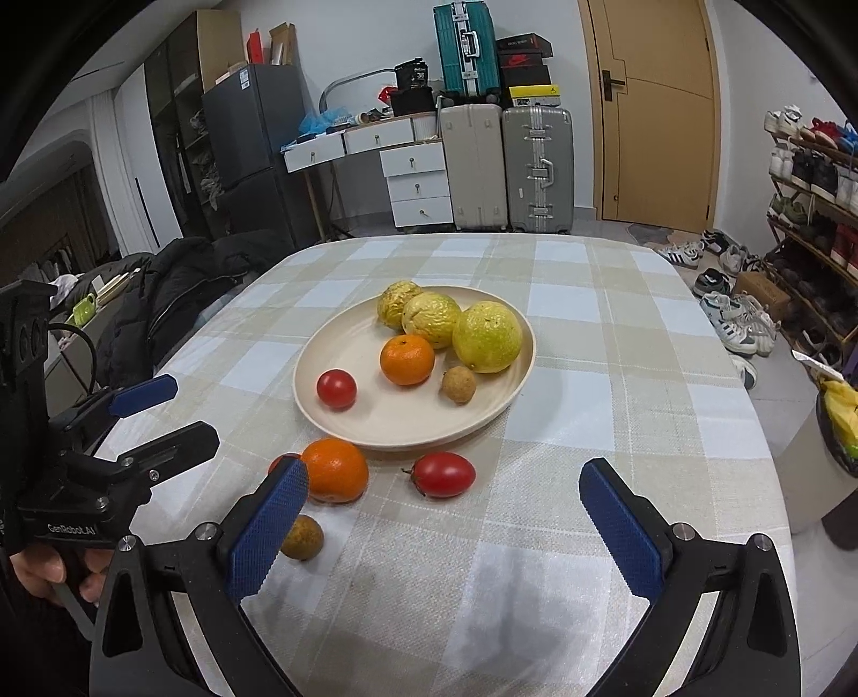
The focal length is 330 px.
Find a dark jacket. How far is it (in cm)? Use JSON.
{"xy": [177, 301], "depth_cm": 66.9}
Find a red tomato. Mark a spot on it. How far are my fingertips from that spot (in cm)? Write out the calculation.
Where the fingertips would meet: pixel (446, 462), depth ≈ 12.9 cm
Red tomato: pixel (337, 389), depth ≈ 26.9 cm
Forward = object depth - fingertip depth = 26.9 - 12.9 = 14.0 cm
Right of the fingertips ≈ -9.2 cm
Down from the fingertips ≈ -2.1 cm
Straight-line distance = √(forward² + right² + down²) = √(14.0² + (-9.2)² + (-2.1)²) = 16.9 cm
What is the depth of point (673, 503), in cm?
17.9
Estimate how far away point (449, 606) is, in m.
0.158
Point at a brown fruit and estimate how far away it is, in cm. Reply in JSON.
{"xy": [302, 536], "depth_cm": 17.8}
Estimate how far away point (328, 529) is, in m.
0.204
